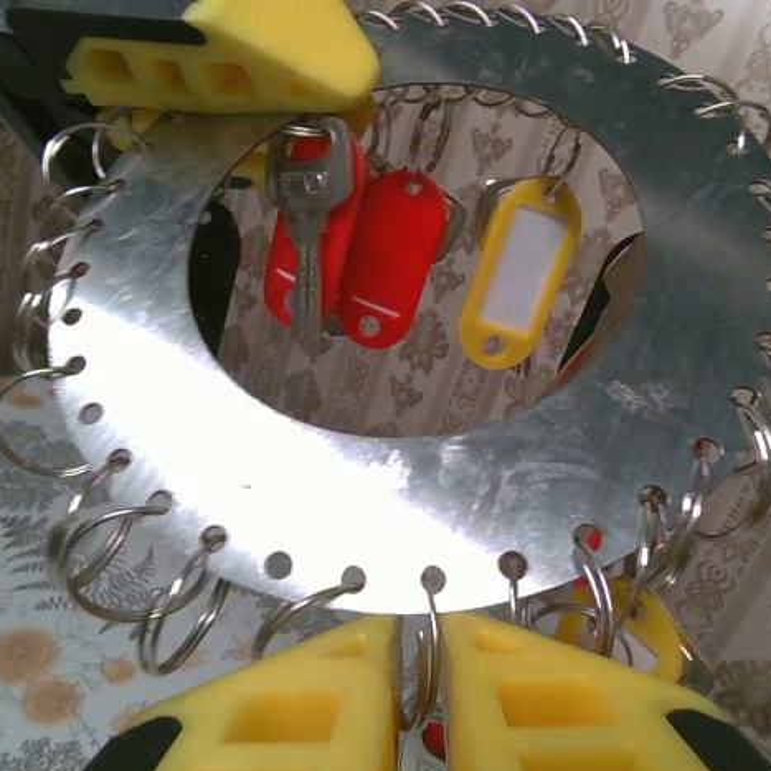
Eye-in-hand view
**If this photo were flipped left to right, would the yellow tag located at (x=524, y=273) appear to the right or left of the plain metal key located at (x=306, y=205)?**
Left.

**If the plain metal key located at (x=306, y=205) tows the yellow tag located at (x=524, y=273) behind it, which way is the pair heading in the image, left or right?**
Left.

